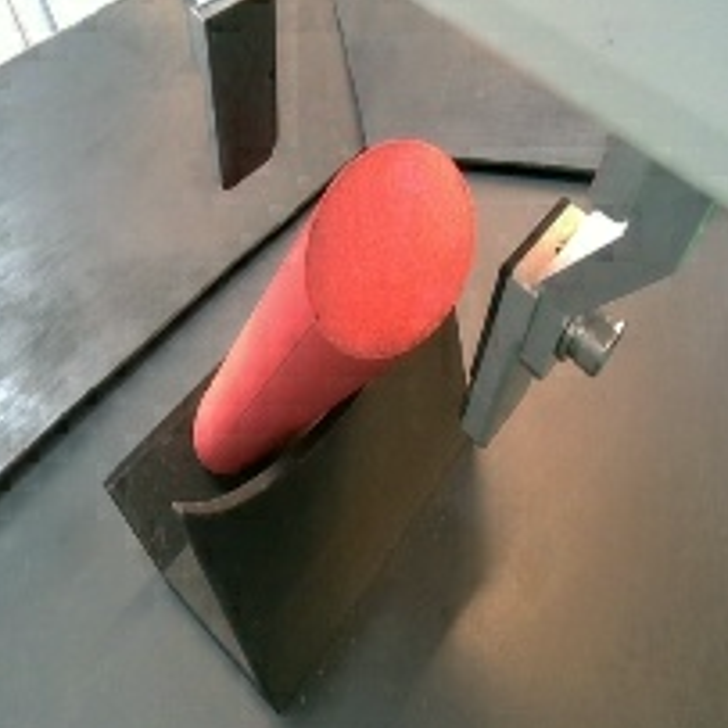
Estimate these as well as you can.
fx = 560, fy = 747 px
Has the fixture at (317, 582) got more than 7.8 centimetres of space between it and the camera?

Yep.

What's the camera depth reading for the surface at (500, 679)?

Somewhere near 17.6 centimetres.

